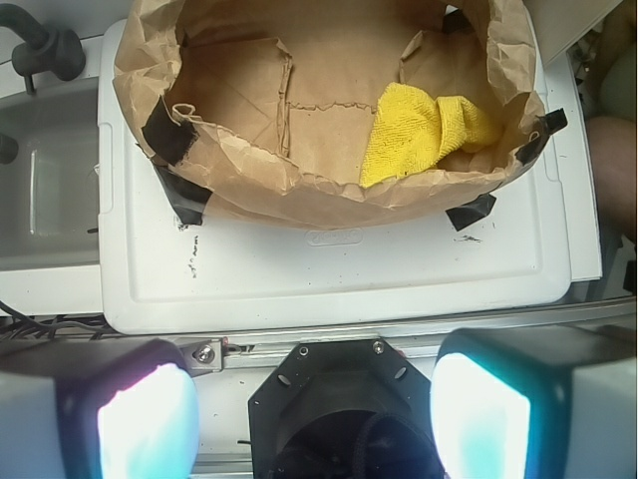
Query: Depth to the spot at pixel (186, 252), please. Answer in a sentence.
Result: It's about 29 cm away.
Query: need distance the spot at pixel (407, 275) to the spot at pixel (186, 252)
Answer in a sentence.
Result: My estimate is 19 cm.
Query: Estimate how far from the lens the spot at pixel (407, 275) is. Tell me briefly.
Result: Around 28 cm.
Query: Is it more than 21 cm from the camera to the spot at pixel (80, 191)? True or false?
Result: True
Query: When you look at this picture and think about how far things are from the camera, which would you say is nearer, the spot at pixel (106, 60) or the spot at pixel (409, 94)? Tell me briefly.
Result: Looks like the spot at pixel (409, 94).
